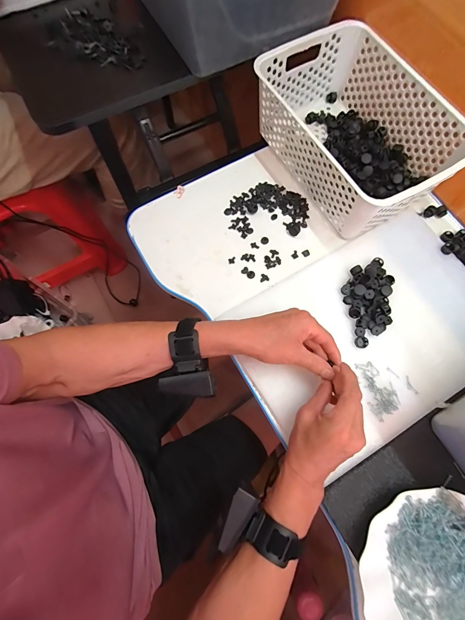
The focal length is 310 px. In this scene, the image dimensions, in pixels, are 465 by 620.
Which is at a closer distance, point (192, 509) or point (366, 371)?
point (366, 371)

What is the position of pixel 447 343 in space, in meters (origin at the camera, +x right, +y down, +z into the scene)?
(0.318, 0.051, 0.450)

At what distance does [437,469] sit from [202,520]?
353 millimetres

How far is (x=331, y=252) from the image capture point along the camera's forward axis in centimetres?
49.3

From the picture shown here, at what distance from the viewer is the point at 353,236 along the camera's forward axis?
1.613 feet

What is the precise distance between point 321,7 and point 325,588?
119.9cm

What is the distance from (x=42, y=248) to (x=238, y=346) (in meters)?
1.24

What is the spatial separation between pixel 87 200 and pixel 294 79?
86.8 centimetres

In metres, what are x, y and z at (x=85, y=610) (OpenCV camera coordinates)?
(-0.130, 0.266, 0.260)

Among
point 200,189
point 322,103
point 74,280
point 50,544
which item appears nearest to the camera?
point 50,544

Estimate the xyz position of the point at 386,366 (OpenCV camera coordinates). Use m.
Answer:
(0.219, 0.082, 0.430)

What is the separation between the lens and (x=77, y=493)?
0.32 meters

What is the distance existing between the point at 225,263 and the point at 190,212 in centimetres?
11.3

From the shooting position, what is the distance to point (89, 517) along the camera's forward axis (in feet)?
1.06

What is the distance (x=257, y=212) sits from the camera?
1.714 ft

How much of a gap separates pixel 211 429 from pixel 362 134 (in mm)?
588

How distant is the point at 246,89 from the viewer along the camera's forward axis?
3.786 ft

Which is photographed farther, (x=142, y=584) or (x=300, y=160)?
(x=300, y=160)

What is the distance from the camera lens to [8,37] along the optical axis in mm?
530

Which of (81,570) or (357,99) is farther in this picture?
(357,99)

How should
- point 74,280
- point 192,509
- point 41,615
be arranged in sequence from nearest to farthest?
point 41,615 < point 192,509 < point 74,280

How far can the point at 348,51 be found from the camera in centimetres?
54.3

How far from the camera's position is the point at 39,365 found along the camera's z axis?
32.8 cm
